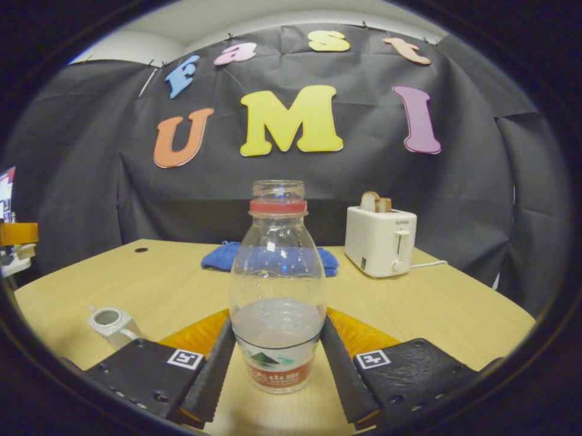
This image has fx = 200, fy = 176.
Question: How far away from the viewer does pixel (199,148) sit, in mm?
Answer: 684 mm.

Question: Please identify which of pixel (233,174) and pixel (433,145) is nearest the camera.
Answer: Pixel (433,145).

Question: Which one is deeper in the image, pixel (216,167) or pixel (419,234)?
Answer: Pixel (216,167).

Question: is pixel (283,274) behind pixel (235,192) depth-wise
Reply YES or NO.
Answer: NO.

Question: Using depth, how far is pixel (419,234) from pixel (216,167), in mm?
Answer: 781 mm.

Question: Kindly provide the distance between pixel (235,192) and pixel (233,174). (in mm)
Answer: 78 mm.

Question: Estimate the true distance between pixel (283,274) and pixel (199,148). (in mm)
Answer: 781 mm.

